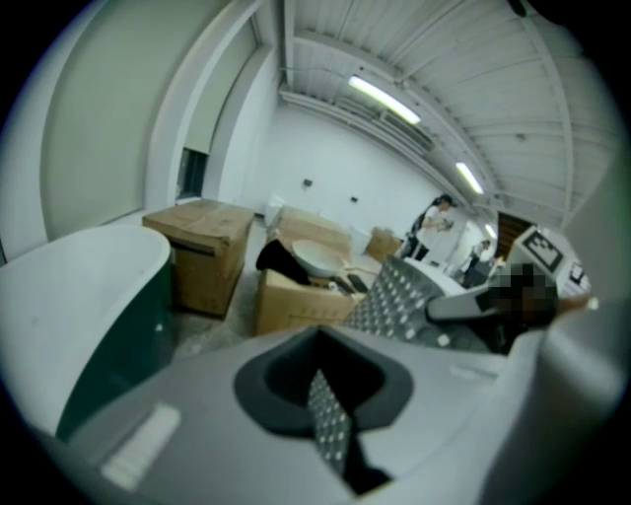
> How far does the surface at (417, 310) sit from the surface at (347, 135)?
3548 mm
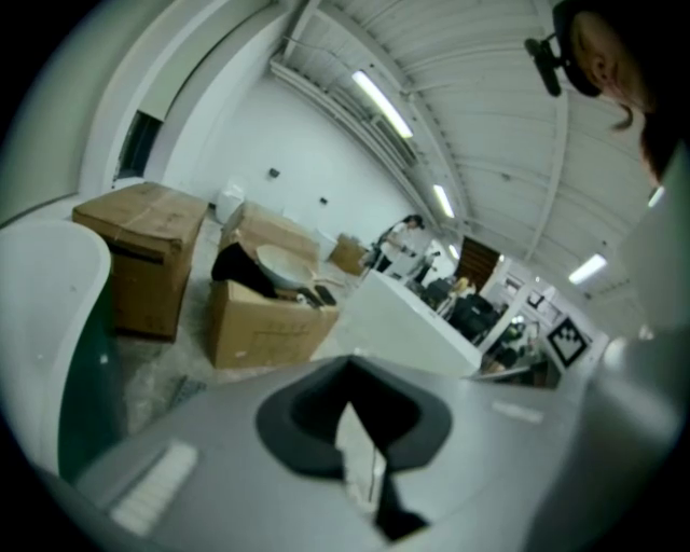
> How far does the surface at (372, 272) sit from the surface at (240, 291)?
1503 mm
